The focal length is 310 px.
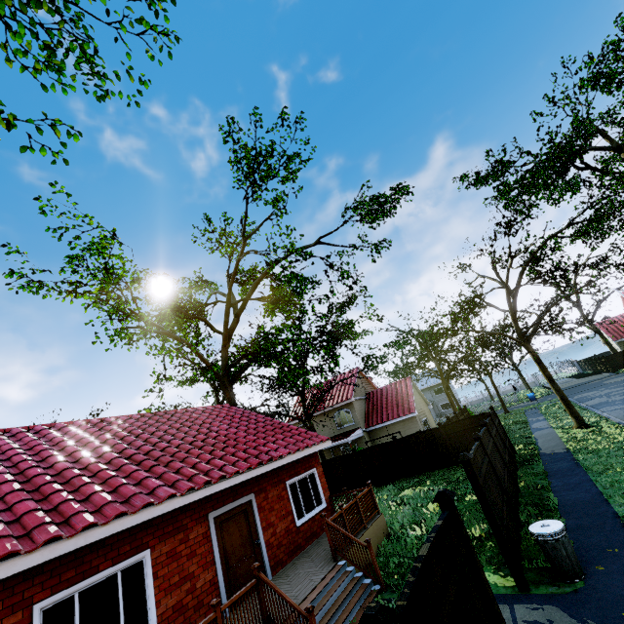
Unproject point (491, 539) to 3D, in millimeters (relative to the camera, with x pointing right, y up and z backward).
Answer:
(4977, -6299, -8633)

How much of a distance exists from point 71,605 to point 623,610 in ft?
30.9

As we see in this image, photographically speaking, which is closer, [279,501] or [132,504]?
[132,504]

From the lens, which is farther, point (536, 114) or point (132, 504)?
point (536, 114)

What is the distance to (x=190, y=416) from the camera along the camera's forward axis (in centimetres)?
1355

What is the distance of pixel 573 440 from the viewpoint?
51.1 feet

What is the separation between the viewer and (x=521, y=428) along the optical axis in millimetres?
23266

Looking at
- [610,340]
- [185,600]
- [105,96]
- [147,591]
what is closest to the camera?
[147,591]

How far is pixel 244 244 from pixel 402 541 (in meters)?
19.3

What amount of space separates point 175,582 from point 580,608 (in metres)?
7.94

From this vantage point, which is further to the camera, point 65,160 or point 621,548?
point 65,160

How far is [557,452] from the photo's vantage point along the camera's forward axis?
14.7 metres

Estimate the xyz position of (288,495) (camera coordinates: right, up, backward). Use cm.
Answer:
(-83, -638, -1084)

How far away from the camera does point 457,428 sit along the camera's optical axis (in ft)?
59.3

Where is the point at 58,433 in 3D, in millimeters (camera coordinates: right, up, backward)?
(-7957, -3818, -9812)

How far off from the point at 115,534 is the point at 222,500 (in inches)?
113

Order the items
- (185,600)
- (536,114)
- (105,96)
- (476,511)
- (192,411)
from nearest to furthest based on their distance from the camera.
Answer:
(185,600) → (476,511) → (105,96) → (192,411) → (536,114)

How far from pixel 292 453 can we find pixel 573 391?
39648mm

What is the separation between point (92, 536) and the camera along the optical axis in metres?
5.70

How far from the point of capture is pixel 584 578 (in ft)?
20.1

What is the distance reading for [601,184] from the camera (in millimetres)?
16375

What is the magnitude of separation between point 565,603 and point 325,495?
815cm

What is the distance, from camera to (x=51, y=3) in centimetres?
834
